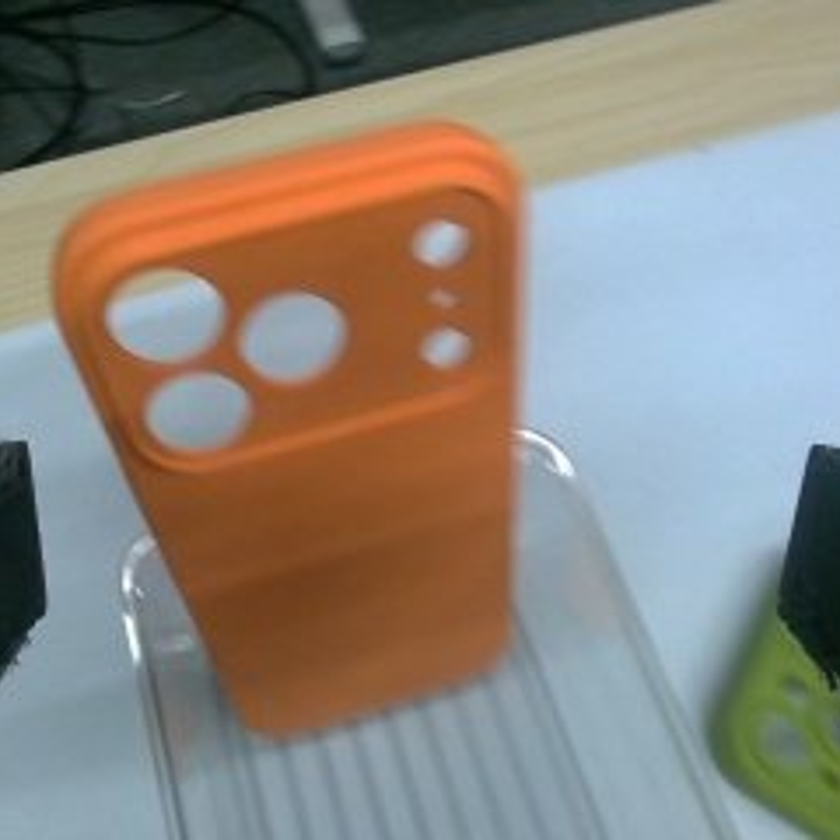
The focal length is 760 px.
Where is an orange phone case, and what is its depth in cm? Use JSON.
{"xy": [330, 516], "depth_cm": 15.3}
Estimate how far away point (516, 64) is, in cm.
36.0
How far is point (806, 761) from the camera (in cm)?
19.7
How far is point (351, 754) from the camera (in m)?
0.21
